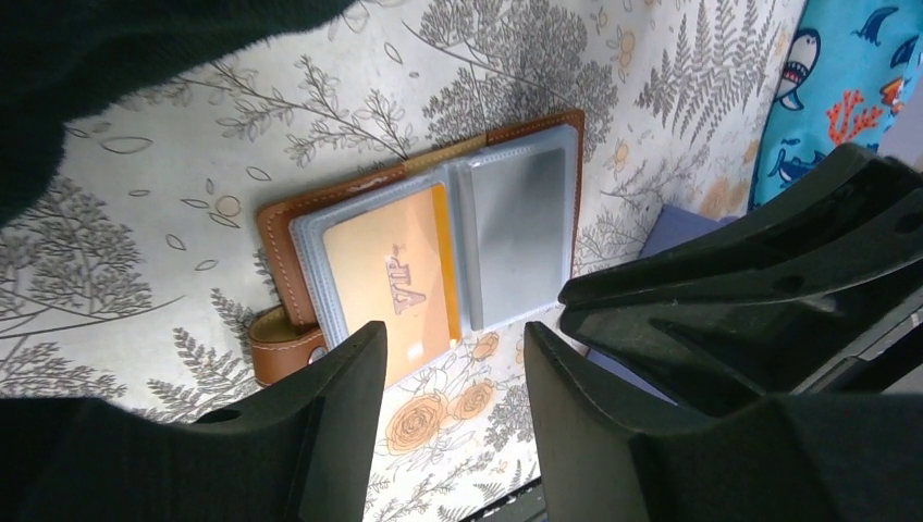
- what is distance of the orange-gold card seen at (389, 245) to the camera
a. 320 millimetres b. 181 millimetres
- b.
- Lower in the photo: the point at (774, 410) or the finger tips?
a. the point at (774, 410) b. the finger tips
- a.
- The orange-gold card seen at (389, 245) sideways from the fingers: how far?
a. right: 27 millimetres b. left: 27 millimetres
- b.
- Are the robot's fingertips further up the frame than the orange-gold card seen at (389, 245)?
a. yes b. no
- b.
